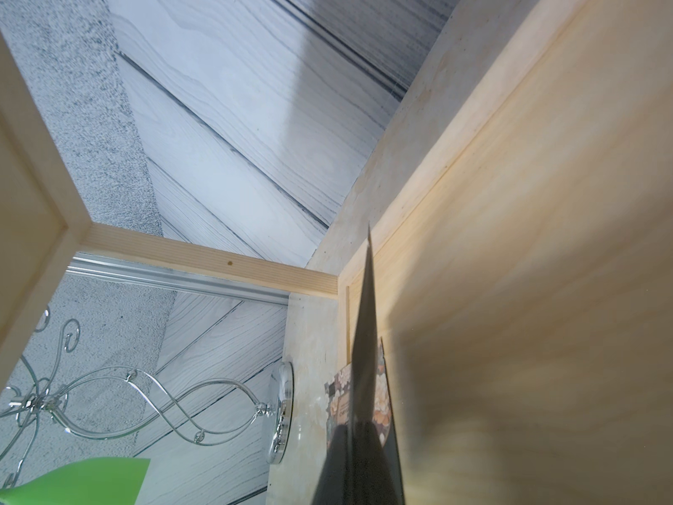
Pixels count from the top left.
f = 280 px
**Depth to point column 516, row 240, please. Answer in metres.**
0.093 m

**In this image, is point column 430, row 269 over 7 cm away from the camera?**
yep

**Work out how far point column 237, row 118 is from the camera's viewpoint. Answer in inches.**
13.2 in

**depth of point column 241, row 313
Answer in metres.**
0.651 m

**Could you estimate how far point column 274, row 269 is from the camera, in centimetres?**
24.6 cm

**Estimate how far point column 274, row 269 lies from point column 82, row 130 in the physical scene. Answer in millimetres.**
305 mm

